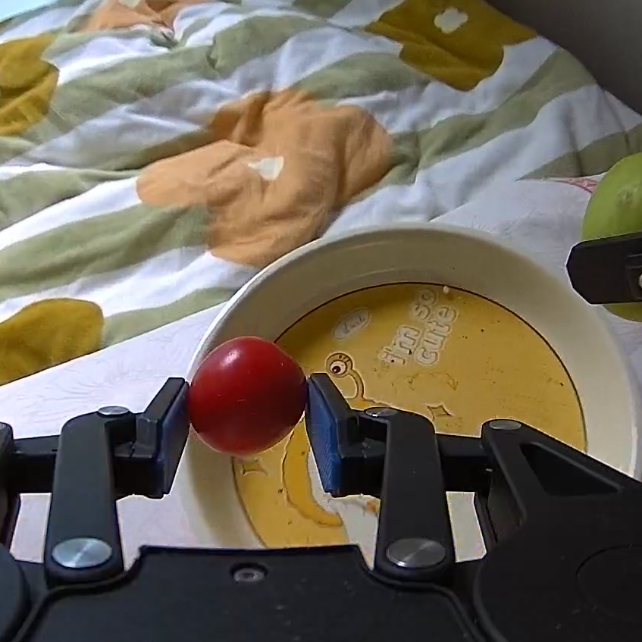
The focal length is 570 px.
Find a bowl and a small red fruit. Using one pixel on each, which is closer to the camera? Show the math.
Bowl: at (609, 348), depth ≈ 21.0 cm
Small red fruit: at (248, 394), depth ≈ 13.8 cm
Compare the depths: 13.8 < 21.0
Closer: small red fruit
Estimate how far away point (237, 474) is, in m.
0.23
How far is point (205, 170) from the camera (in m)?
0.61
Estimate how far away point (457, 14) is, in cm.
71.2
